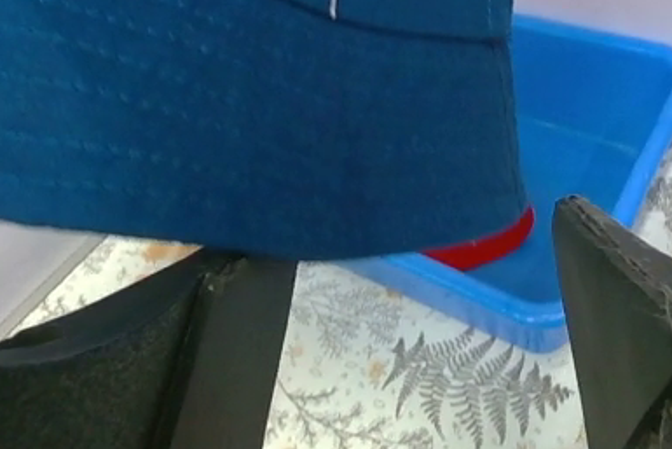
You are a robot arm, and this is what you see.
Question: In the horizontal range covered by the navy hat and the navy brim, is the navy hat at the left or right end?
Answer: right

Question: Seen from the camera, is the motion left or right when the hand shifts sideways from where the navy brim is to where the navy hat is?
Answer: right

